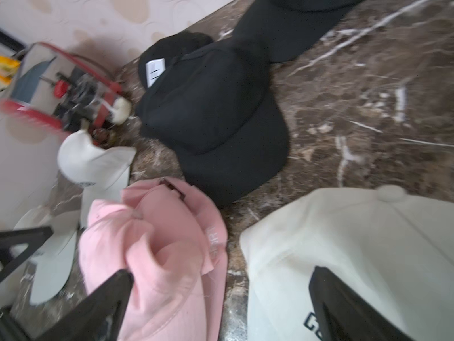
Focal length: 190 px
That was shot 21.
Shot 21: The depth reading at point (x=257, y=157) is 247 millimetres.
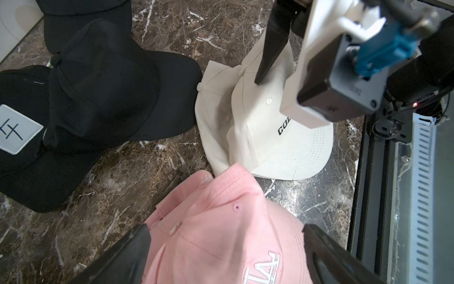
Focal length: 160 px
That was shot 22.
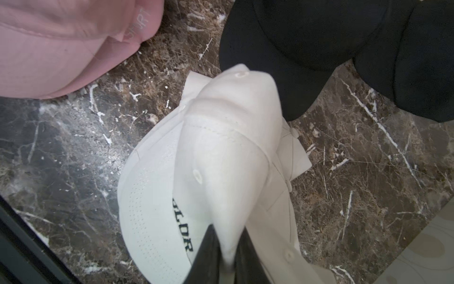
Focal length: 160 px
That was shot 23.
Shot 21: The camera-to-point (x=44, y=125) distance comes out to 431 millimetres.
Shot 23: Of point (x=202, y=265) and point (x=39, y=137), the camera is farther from point (x=39, y=137).
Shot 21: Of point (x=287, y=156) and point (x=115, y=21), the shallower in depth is point (x=287, y=156).
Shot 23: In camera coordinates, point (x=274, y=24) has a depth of 193 millimetres.
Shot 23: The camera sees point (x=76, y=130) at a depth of 197 millimetres.
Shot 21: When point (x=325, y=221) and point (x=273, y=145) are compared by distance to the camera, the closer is point (x=325, y=221).
